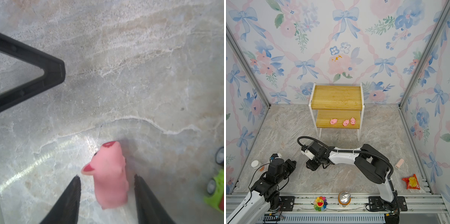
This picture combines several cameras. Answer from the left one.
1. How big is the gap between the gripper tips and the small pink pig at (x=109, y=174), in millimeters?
11
